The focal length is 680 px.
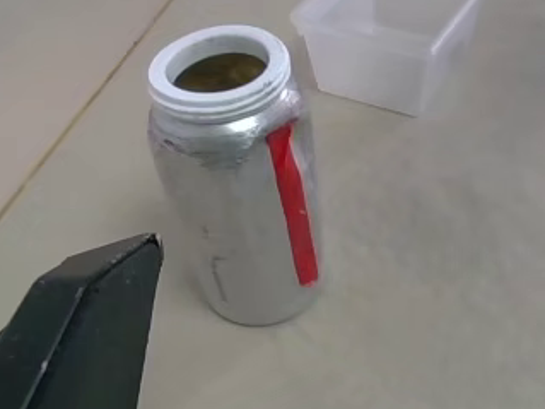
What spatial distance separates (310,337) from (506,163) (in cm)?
12.9

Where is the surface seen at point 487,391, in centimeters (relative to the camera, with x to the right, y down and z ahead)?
(7.7, 6.7, 23.5)

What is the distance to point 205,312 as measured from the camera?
269mm

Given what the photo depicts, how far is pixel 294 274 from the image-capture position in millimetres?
246

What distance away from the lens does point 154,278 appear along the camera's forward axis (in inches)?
3.86

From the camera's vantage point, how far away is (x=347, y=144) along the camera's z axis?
1.078ft

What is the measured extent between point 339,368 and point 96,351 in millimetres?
183

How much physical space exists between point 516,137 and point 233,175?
173mm

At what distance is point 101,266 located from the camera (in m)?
0.082

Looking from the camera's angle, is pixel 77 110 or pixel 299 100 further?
pixel 77 110

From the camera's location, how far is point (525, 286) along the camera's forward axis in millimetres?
263

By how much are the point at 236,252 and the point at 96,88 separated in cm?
18.1

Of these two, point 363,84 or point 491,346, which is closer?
point 491,346

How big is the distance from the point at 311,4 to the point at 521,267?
0.560ft

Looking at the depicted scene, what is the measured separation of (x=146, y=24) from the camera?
410mm

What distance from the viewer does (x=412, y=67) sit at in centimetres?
31.8

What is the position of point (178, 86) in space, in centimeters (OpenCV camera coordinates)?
(-2.9, -3.7, 21.4)

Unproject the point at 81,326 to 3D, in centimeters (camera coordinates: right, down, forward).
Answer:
(-2.0, 1.3, 7.2)

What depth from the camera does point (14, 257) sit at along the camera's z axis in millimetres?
296

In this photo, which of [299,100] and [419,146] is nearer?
[299,100]
